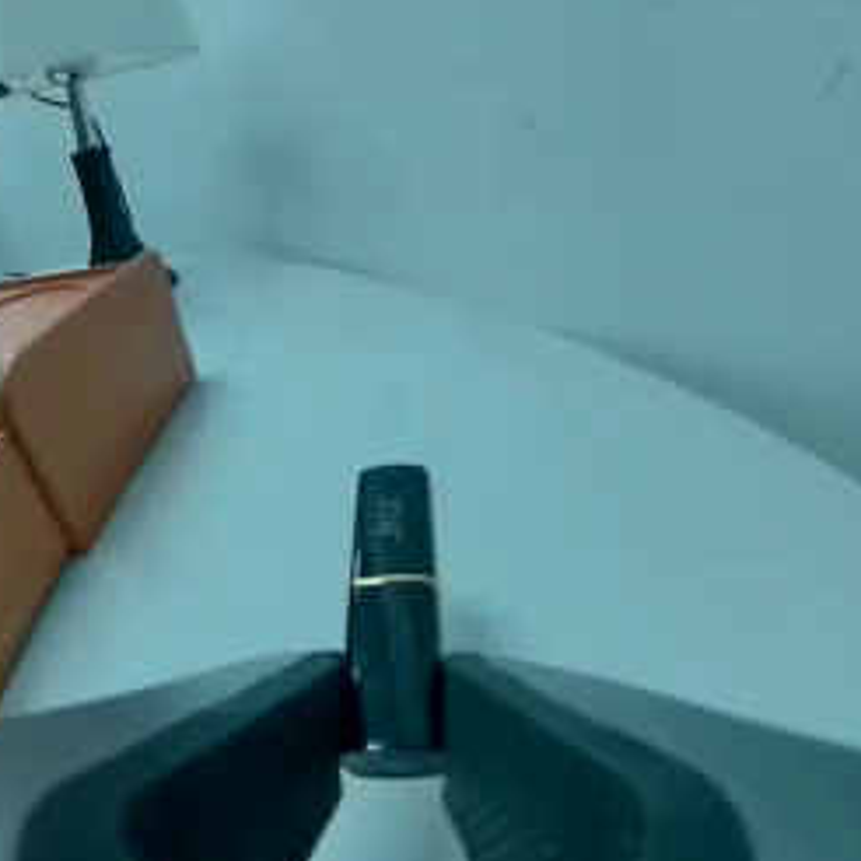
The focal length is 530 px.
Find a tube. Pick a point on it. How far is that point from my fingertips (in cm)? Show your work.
Where the fingertips would meet: pixel (367, 635), depth ≈ 10.7 cm
Tube: pixel (386, 600), depth ≈ 11.5 cm
Forward = object depth - fingertip depth = 11.5 - 10.7 = 0.8 cm
Right of the fingertips ≈ 0.4 cm
Down from the fingertips ≈ -0.4 cm
Straight-line distance = √(forward² + right² + down²) = √(0.8² + 0.4² + (-0.4)²) = 1.0 cm
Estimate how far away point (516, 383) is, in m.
0.276
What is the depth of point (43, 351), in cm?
17.5
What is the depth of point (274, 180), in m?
0.482
